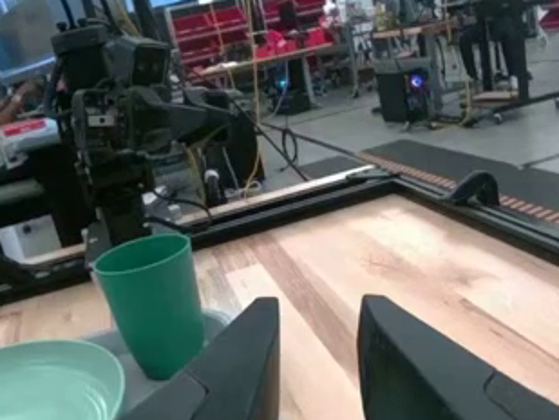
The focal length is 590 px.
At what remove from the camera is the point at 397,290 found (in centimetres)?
56.6

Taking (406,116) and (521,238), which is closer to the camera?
(521,238)

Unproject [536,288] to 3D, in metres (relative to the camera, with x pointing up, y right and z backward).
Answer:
(-0.069, 0.224, -0.514)

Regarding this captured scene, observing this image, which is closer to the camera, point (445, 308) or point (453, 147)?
point (445, 308)

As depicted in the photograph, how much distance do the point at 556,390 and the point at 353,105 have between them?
20.557 feet

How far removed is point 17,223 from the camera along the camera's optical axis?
121.8 cm

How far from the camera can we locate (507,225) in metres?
0.628

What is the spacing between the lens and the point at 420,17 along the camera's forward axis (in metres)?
5.914

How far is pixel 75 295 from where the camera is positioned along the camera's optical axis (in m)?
0.742

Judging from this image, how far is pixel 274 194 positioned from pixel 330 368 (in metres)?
0.511

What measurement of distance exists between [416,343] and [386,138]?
5.659 metres

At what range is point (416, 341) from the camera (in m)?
0.083

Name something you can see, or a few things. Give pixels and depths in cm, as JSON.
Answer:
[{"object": "cup", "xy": [147, 301], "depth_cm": 45.3}]

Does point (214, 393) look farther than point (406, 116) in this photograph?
No

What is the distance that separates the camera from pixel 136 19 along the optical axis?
1.831 m

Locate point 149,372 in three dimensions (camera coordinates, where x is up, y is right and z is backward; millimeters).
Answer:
(-136, -110, -486)

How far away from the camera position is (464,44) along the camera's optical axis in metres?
5.687

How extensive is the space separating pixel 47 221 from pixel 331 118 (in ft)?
17.057
